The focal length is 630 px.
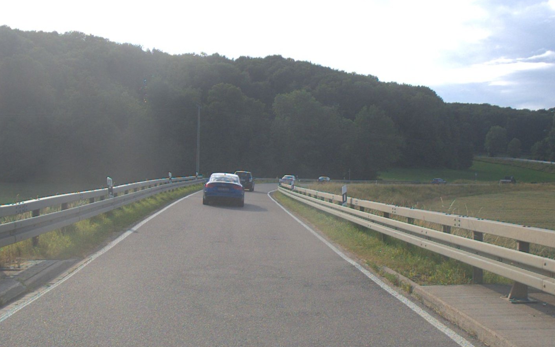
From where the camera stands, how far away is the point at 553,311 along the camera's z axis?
6404 millimetres

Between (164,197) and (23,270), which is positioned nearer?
(23,270)

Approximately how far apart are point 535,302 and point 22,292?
229 inches

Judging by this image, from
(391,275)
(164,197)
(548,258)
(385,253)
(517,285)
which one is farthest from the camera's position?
(164,197)

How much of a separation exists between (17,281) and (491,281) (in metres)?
5.86

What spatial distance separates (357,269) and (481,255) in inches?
108

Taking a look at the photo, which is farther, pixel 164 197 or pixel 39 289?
pixel 164 197

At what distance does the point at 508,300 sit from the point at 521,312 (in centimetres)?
54

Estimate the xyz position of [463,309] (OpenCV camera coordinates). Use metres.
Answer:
(1.94, 1.36, 6.72)

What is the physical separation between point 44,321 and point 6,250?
493 cm

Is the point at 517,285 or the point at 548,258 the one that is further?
the point at 517,285

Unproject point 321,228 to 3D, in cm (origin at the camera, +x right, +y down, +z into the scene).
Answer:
(121, 143, 1748)

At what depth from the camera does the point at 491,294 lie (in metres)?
7.28

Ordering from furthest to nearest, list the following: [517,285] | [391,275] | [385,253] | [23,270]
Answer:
[385,253]
[391,275]
[23,270]
[517,285]

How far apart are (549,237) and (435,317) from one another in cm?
140

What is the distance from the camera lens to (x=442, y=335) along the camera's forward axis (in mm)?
6070

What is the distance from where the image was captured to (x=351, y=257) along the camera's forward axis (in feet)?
37.8

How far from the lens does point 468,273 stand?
8.66 meters

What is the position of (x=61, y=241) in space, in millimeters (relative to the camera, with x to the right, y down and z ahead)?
(-3990, 1206, 11519)

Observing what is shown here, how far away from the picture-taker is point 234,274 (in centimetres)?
910

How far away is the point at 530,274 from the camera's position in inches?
256

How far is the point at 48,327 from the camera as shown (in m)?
5.81

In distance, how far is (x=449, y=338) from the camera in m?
5.91
